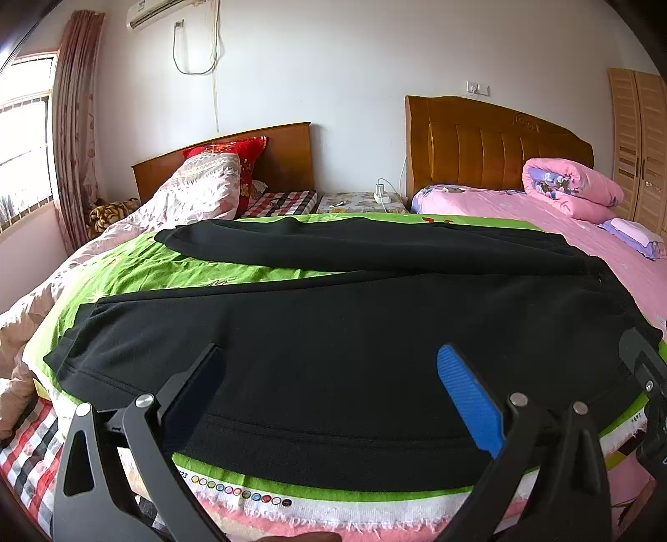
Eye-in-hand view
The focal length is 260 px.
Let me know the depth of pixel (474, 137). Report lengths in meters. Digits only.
1.24

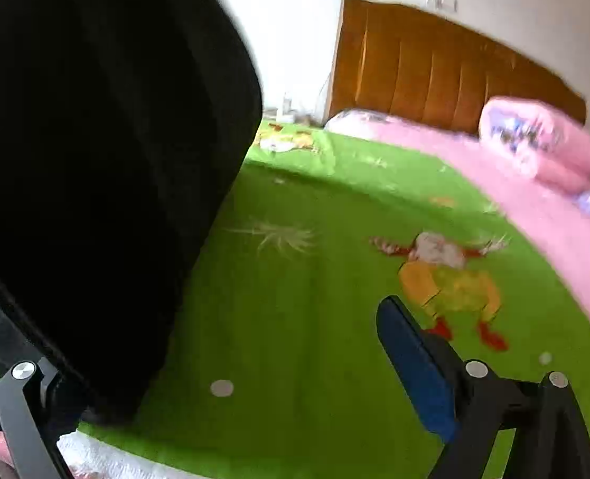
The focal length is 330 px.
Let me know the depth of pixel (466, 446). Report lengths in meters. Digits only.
0.05

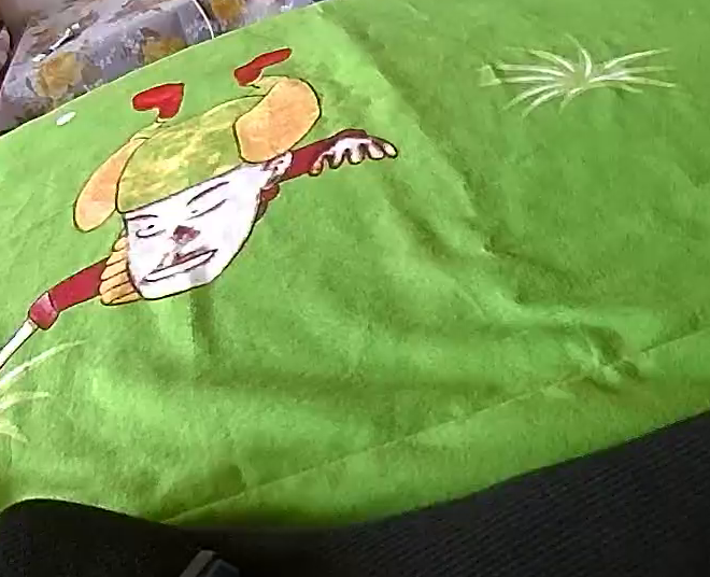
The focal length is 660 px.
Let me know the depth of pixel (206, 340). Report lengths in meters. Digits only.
0.17

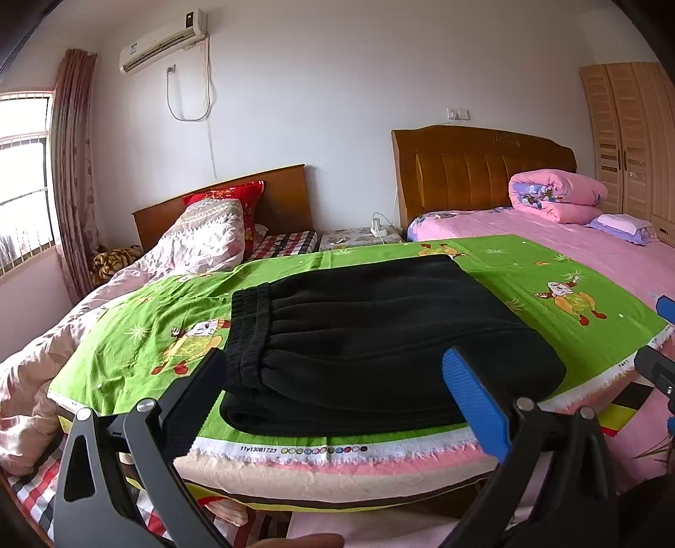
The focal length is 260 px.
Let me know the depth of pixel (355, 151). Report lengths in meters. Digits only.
1.58

